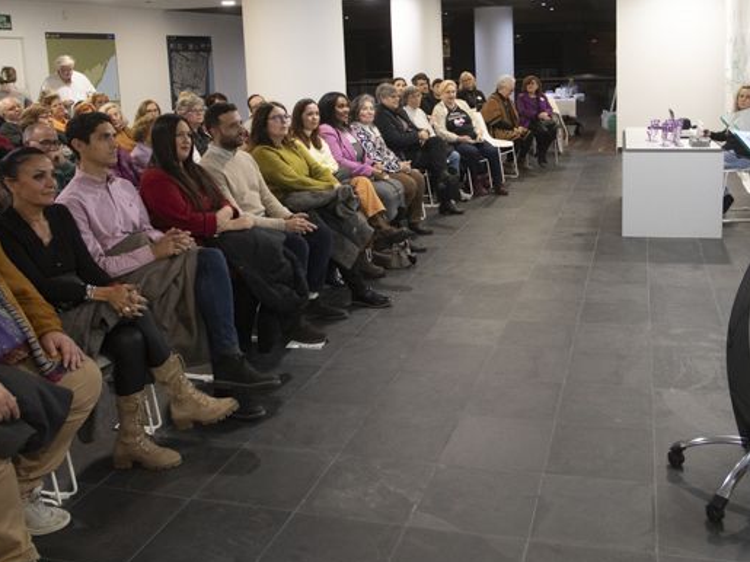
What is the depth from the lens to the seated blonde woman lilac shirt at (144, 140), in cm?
525.0
